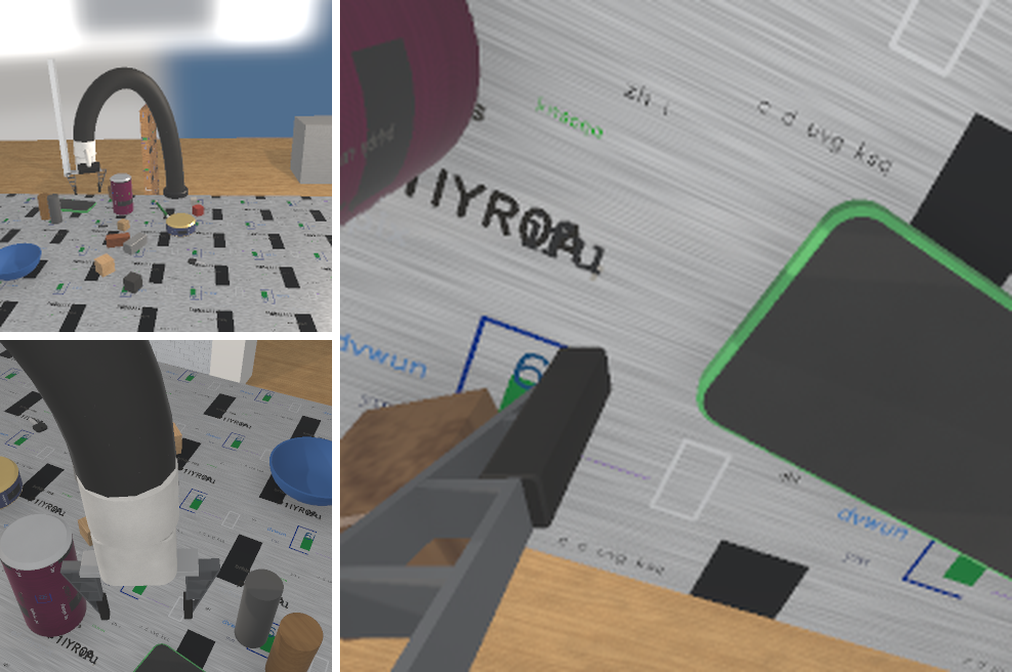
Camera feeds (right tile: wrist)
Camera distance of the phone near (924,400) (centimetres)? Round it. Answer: It's 18 cm away.
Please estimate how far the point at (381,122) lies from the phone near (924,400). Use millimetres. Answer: Somewhere around 140 mm.
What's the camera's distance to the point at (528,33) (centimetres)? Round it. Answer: I'd say 16 cm.
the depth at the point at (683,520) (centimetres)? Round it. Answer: 23 cm.
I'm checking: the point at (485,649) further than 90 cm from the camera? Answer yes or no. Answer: Yes.
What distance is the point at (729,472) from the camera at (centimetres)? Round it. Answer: About 21 cm.
